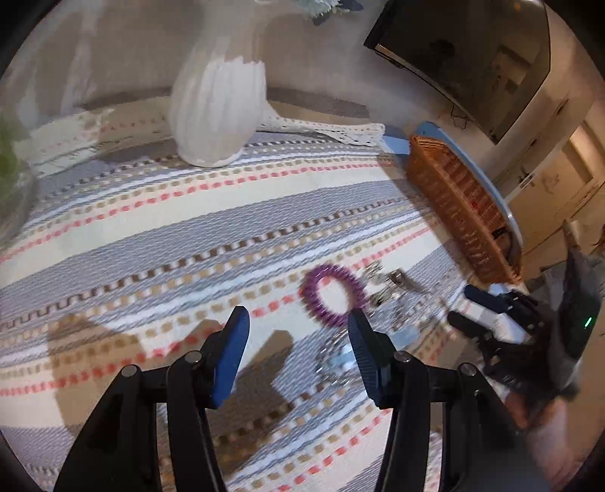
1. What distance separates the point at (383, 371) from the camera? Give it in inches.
2.8 inches
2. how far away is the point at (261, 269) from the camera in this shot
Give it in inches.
7.0 inches
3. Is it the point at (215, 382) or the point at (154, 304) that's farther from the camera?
The point at (154, 304)
